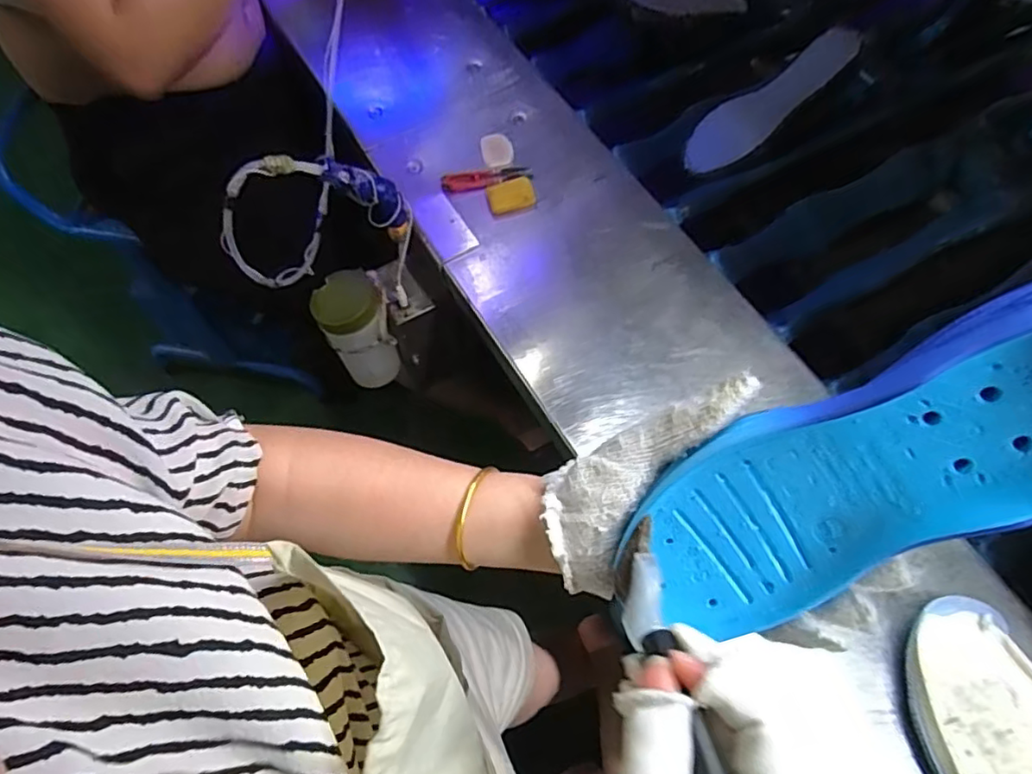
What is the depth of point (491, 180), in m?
0.691
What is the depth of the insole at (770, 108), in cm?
72.5
